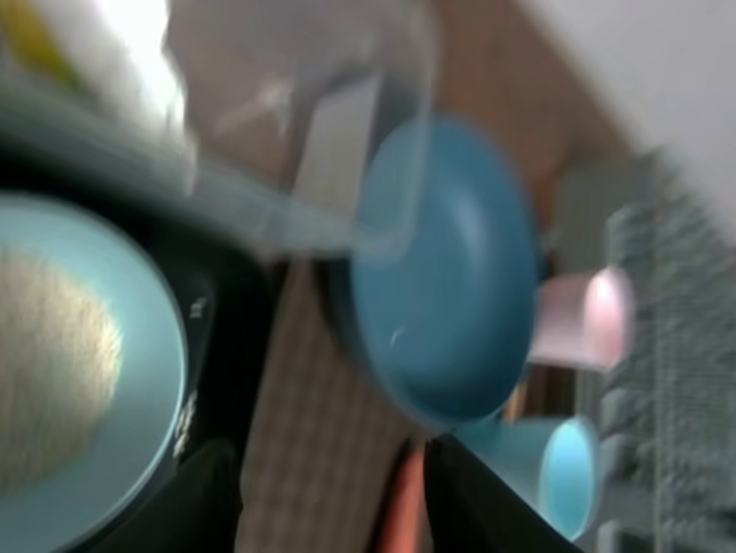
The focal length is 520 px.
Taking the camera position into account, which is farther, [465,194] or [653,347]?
[653,347]

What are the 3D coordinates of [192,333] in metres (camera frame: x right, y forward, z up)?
(-0.090, 0.259, -0.029)

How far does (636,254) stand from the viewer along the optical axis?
0.503 metres

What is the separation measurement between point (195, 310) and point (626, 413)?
1.280 feet

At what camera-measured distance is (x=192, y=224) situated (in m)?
0.260

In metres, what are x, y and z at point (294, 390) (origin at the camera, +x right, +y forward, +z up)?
(-0.044, 0.302, -0.067)

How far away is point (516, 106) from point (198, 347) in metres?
0.414

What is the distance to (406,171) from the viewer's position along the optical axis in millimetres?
245

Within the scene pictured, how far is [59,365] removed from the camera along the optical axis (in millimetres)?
204

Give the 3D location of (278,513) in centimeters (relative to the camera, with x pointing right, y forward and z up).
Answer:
(-5.1, 28.7, -13.3)

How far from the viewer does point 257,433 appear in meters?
0.282

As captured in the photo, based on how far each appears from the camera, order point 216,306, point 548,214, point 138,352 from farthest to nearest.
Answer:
1. point 548,214
2. point 216,306
3. point 138,352

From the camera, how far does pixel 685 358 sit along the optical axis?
2.096ft

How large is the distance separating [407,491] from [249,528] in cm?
11.6

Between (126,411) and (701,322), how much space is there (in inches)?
27.44

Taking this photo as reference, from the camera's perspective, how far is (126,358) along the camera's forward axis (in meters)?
0.219

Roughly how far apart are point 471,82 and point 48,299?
40.0 cm

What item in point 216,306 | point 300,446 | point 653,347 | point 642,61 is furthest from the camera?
point 642,61

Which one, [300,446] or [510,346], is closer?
[300,446]

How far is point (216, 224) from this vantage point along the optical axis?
0.242 m

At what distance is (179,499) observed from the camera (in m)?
0.067

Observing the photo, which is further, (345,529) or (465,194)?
(465,194)

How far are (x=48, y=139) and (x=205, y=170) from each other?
5.5 centimetres
